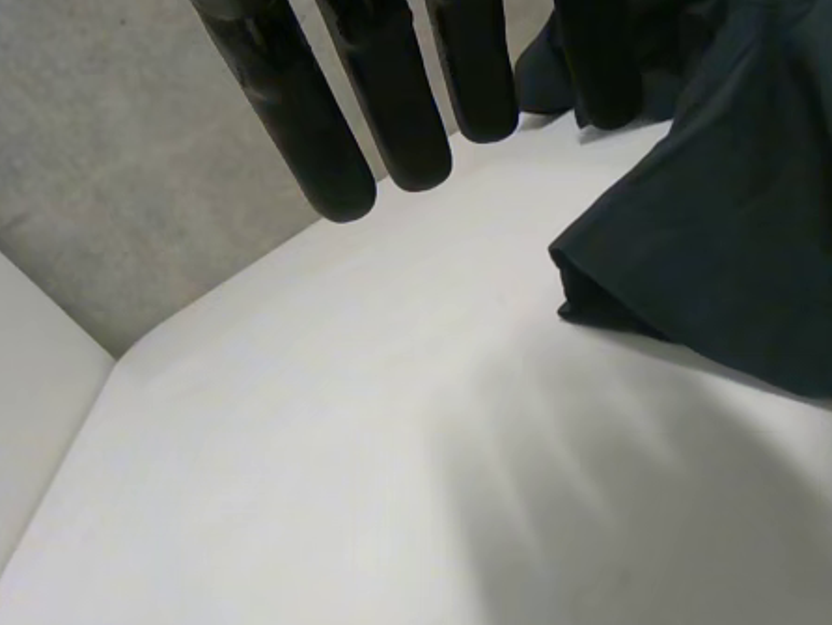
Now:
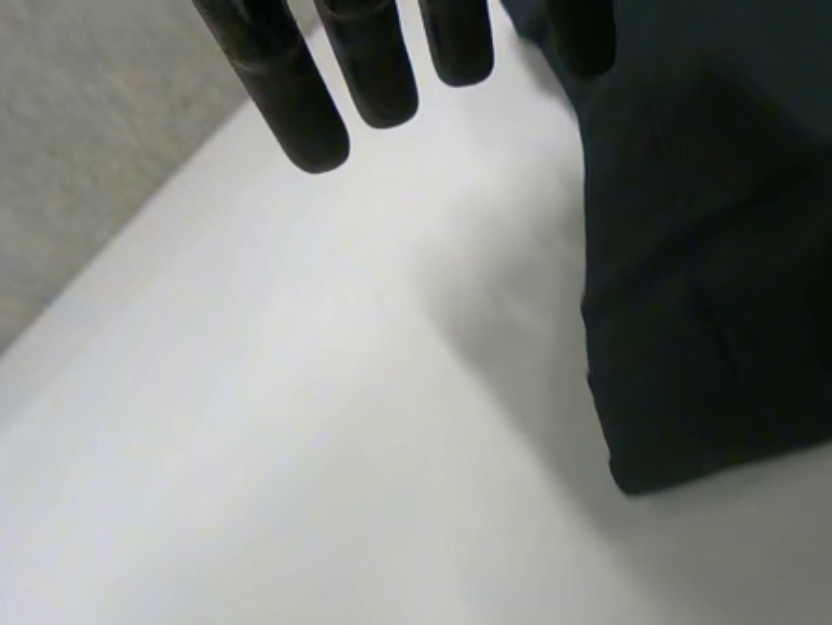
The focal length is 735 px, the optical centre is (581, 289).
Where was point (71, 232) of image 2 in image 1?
[243, 237]
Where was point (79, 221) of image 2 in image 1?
[252, 230]
